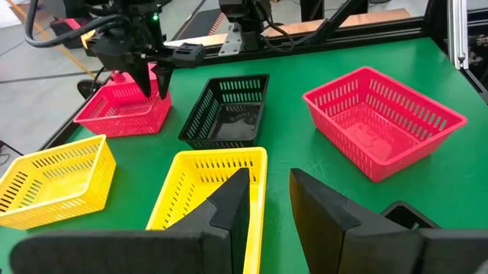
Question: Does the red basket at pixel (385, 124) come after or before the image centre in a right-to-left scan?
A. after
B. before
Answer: B

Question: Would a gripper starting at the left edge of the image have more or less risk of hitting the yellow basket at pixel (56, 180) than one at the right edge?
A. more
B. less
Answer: A

